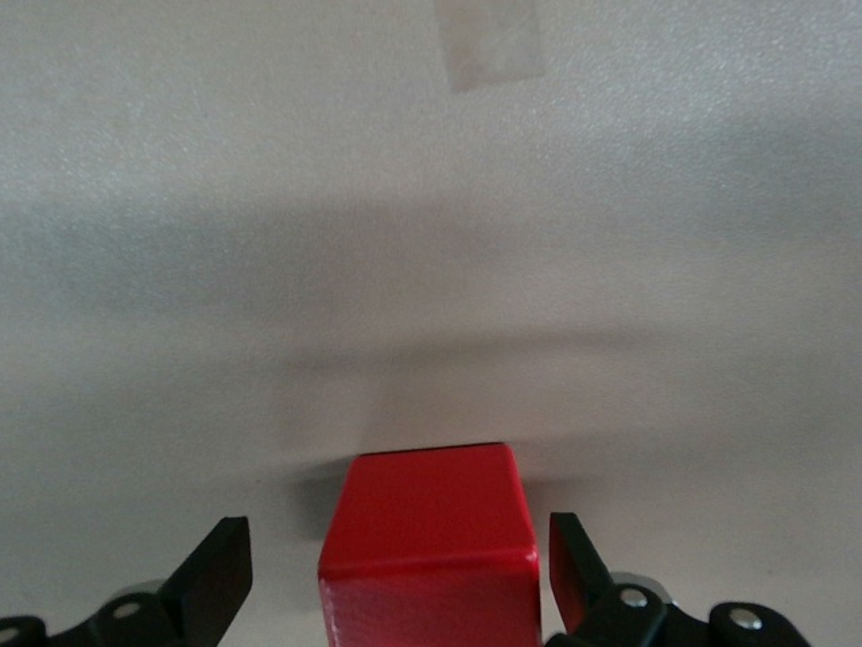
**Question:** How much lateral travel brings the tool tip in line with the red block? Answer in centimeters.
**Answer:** 0.9 cm right

